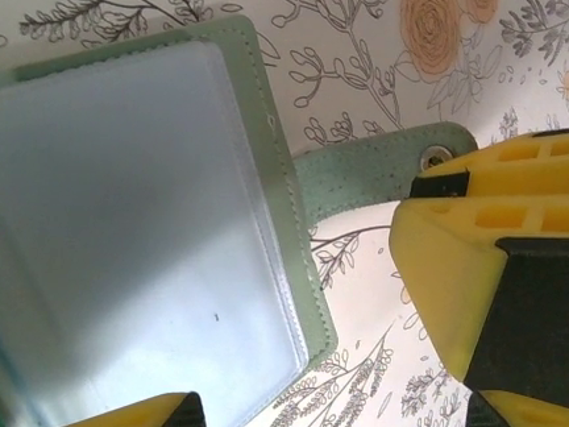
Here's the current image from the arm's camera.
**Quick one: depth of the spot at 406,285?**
It's roughly 0.123 m from the lens.

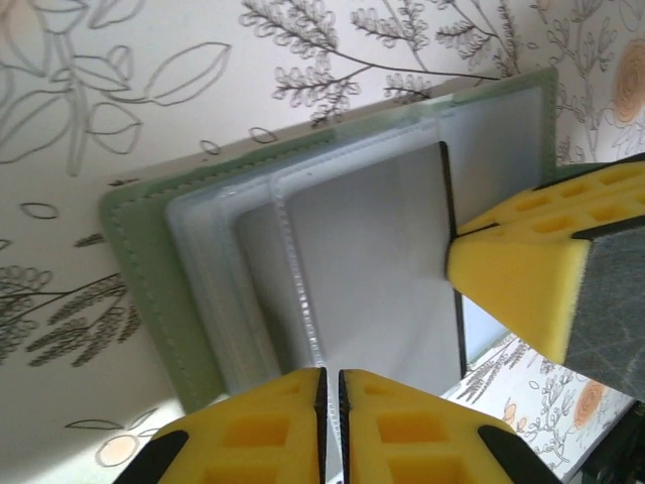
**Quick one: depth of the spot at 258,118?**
It's roughly 0.092 m from the lens.

